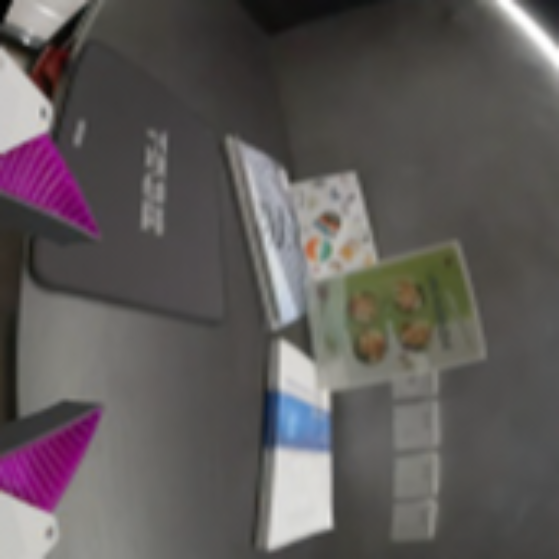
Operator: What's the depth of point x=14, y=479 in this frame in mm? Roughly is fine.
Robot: Approximately 67 mm.
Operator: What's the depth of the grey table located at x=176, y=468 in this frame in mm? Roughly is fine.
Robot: Approximately 292 mm.
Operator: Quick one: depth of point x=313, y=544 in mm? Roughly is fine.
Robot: Approximately 540 mm.
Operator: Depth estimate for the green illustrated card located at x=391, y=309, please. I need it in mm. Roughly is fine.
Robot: Approximately 610 mm.
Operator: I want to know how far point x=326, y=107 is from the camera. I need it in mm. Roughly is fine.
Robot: Approximately 848 mm.
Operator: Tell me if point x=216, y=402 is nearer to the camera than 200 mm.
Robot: No.
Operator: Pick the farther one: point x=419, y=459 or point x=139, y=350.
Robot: Point x=419, y=459.
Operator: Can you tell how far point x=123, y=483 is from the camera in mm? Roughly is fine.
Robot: Approximately 231 mm.
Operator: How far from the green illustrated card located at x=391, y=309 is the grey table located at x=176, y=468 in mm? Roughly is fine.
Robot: Approximately 452 mm.
